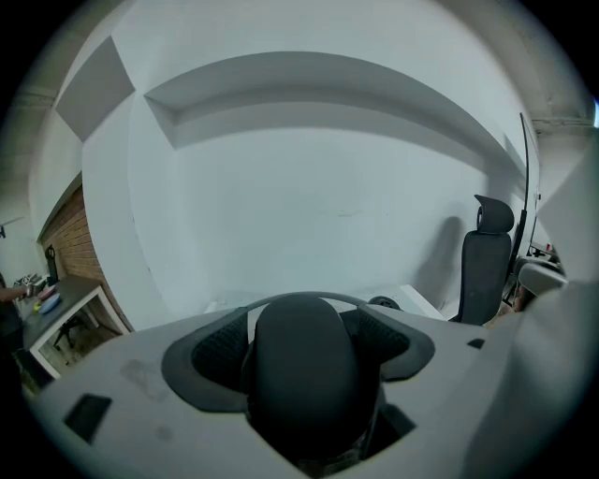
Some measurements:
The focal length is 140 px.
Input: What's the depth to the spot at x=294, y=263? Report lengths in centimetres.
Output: The spot at x=294, y=263 sits about 50.2 centimetres away.
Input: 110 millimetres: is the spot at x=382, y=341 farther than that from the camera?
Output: no
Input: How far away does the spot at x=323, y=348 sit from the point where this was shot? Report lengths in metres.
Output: Maybe 0.068 metres.
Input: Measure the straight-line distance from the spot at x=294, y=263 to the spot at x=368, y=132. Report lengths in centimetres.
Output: That's roughly 52.5 centimetres.
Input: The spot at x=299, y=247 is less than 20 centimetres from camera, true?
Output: no
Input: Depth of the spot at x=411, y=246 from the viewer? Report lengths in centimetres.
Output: Around 53.5 centimetres.
